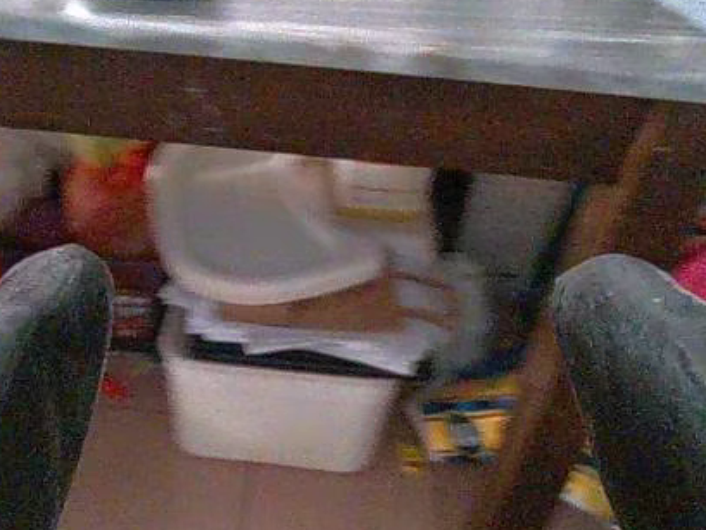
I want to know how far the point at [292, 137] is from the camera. 49.4cm
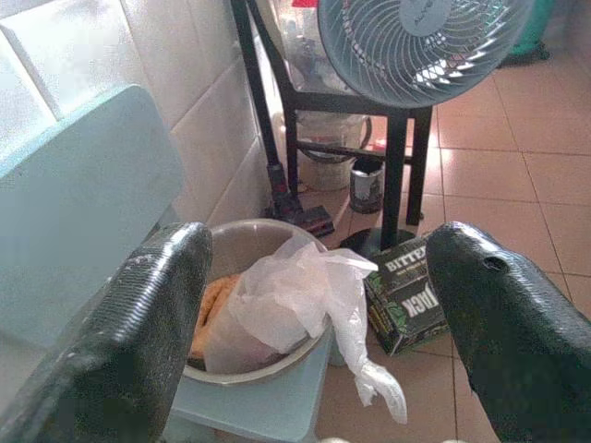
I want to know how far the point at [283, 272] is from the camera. 49.0cm
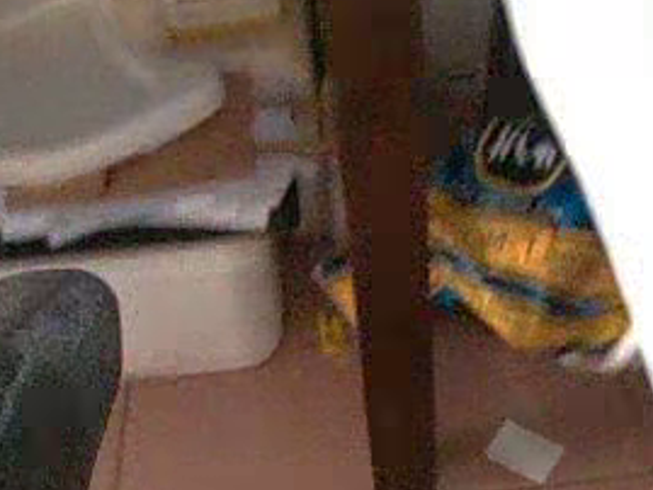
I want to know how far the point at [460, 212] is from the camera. 96.2cm
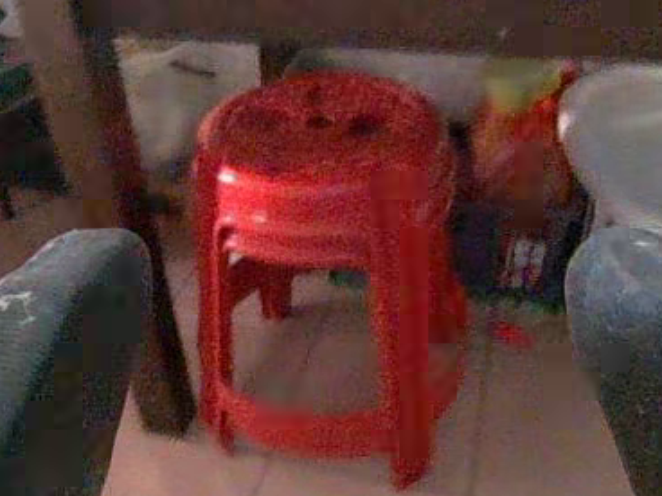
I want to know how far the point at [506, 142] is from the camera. 111.4cm
